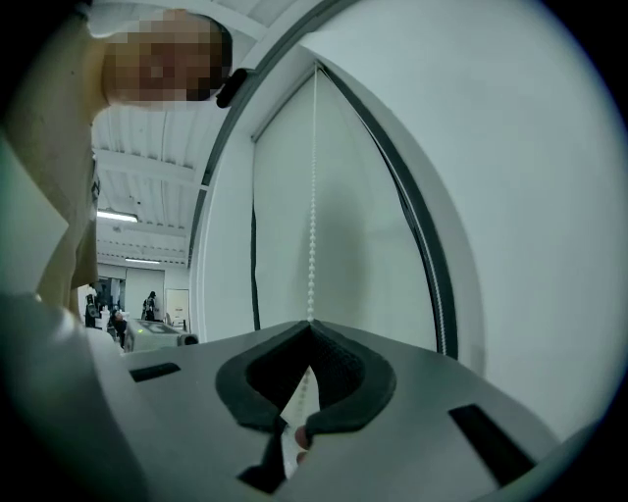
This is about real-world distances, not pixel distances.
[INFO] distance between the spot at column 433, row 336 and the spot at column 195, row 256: 144.2 in
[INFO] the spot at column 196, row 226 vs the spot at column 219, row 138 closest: the spot at column 219, row 138
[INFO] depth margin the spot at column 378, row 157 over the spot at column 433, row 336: 5.0 in
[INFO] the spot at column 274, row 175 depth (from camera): 29.2 in
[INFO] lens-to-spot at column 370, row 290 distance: 13.3 in
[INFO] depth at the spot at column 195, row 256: 106.7 in
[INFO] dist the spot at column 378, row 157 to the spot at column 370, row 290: 14.0 in
